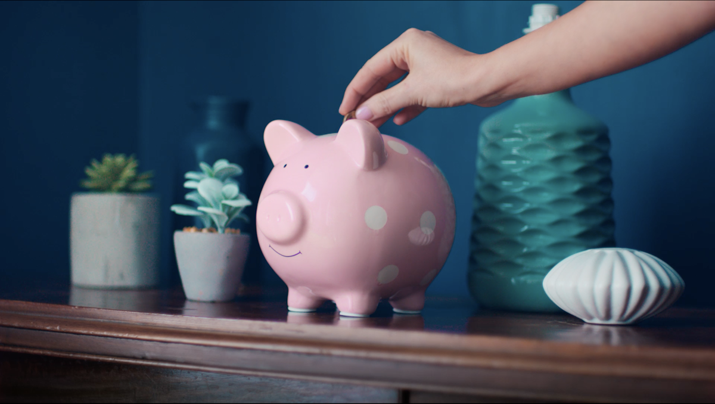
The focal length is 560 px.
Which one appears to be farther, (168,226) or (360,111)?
(168,226)

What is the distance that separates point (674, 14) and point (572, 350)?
33cm

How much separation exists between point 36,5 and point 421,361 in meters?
1.15

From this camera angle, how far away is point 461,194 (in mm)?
1136

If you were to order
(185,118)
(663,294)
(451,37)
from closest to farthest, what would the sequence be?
(663,294)
(451,37)
(185,118)

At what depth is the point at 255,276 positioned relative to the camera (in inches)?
45.1

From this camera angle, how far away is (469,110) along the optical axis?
3.73ft

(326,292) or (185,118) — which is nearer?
(326,292)

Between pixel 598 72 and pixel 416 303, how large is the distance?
33 cm

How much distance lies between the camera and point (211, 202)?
2.59 feet

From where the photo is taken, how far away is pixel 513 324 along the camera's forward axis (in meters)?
0.60

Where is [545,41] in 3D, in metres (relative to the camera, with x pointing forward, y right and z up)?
(0.60, 0.20, 0.17)

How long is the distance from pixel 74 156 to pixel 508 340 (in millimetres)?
1119

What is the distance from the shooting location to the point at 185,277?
78 centimetres

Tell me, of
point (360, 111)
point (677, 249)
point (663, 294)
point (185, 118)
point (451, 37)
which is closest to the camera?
point (663, 294)

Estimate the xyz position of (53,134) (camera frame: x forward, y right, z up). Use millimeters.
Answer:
(1208, -654, 144)

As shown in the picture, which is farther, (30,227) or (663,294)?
(30,227)

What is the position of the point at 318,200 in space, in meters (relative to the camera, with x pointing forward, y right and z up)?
(0.60, -0.04, 0.00)

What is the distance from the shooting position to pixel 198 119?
1231 mm

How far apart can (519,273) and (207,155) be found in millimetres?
644

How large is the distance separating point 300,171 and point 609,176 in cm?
46

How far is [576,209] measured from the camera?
2.52 ft

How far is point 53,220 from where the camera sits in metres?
1.21
